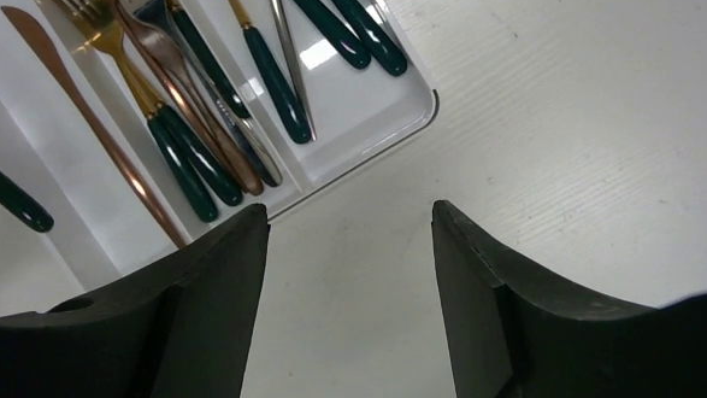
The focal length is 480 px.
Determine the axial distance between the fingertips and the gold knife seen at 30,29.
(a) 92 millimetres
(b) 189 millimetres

b

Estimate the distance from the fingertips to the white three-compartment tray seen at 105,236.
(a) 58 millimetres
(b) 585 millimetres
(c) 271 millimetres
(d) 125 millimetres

c

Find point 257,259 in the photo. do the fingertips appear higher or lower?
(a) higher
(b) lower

a

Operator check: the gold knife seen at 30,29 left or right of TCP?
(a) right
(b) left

b

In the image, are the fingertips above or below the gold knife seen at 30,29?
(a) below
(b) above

a

